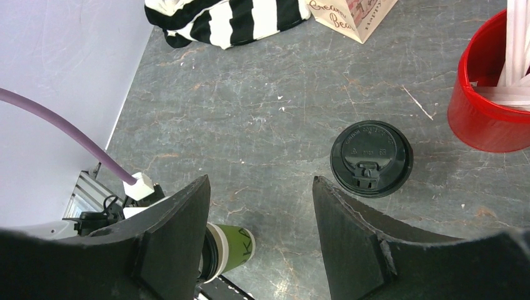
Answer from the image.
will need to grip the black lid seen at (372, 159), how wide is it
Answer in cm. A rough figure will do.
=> 9 cm.
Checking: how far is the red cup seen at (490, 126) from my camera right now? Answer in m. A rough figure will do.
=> 0.26 m.
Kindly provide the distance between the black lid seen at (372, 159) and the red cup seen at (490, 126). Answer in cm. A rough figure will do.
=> 11 cm.
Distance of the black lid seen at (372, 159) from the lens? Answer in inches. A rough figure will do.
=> 12 in.
